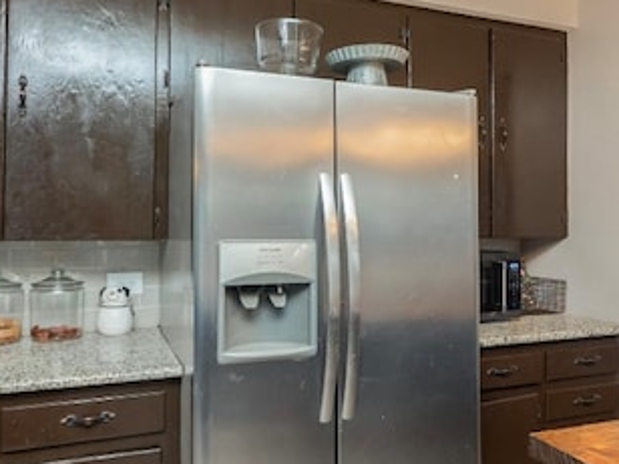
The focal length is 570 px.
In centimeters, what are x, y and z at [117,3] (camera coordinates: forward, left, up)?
(210, 71, 85)

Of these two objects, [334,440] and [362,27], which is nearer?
[334,440]

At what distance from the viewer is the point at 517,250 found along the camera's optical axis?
3174mm

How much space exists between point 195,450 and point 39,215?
1019 mm

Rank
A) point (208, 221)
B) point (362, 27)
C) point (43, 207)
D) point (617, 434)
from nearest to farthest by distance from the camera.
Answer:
point (617, 434) < point (208, 221) < point (43, 207) < point (362, 27)

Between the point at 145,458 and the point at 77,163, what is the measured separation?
1055 mm

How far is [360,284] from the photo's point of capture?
173 cm

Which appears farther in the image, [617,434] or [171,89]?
[171,89]

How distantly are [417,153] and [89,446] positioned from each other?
1.35 meters

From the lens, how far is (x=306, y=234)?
67.0 inches

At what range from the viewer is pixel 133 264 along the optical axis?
2426 mm

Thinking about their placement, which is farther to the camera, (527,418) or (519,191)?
(519,191)

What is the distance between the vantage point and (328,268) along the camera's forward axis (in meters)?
1.67

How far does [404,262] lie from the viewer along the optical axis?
71.6 inches

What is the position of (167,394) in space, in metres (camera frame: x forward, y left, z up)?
(1.77, 0.45, -0.51)

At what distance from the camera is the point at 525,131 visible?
282 cm

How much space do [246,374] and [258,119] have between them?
738 mm

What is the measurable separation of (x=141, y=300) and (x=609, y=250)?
2165 mm

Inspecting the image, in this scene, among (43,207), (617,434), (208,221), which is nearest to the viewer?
(617,434)

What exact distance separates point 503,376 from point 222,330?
1.27 m

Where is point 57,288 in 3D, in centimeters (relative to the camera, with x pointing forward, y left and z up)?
(221, 99, -22)

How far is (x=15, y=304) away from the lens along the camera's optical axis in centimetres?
217

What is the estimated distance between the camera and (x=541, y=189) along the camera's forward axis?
2860 millimetres
